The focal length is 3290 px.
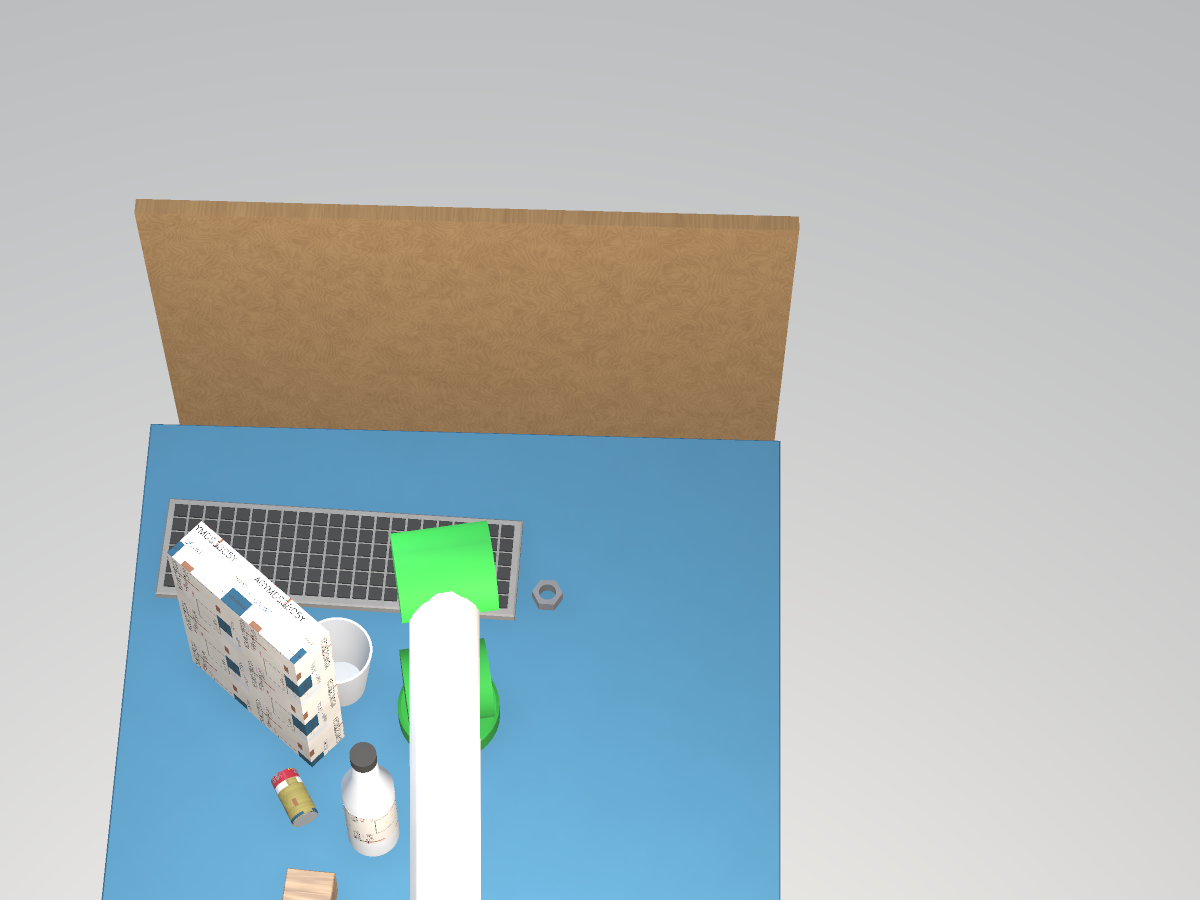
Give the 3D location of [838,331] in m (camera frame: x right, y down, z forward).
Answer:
(0.362, -0.180, 4.987)

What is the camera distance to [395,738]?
152.79 inches

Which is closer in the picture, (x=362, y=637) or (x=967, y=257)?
(x=362, y=637)

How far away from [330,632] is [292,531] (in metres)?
0.177

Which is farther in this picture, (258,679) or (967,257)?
(967,257)

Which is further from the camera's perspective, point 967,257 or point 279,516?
point 967,257

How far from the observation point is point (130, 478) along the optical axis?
4857mm

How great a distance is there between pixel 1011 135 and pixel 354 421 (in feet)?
4.303

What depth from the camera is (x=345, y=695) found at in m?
3.859

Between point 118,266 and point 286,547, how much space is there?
1.179 metres

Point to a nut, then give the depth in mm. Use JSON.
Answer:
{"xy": [547, 587], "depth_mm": 3967}

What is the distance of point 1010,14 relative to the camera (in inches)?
207.49

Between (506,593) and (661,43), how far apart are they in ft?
5.043

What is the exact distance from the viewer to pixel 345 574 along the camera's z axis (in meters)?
3.964

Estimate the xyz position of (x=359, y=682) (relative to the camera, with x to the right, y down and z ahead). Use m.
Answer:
(-0.281, 0.272, 3.843)

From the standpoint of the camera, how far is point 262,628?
3625 mm

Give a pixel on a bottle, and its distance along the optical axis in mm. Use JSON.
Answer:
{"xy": [369, 803], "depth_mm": 3680}

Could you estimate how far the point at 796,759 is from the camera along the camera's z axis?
4653mm

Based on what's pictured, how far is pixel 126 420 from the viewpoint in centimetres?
490.3
